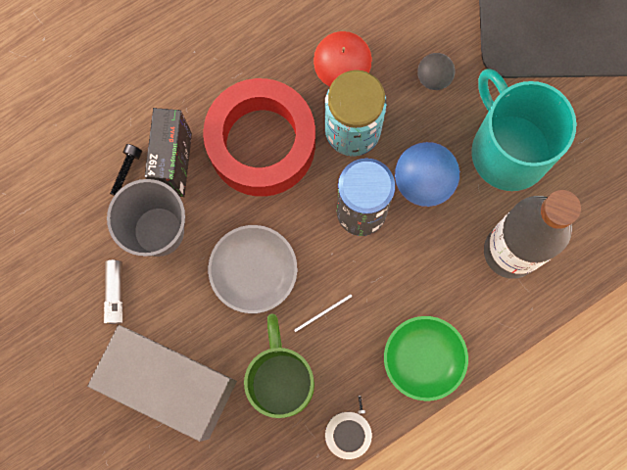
Planning a pinch grasp on the bowl near (425, 358): how wide is it? Report lengths in cm. Tell me briefly.
=> Around 8.5 cm, I'd say.
What is the depth value of the bowl near (425, 358)? Report lengths in cm. Tell me briefly.
=> About 105.3 cm.
Please tell me the depth of the box near (162, 384) as seen from the camera. Report lengths in cm. Tell me briefly.
=> Around 97.3 cm.
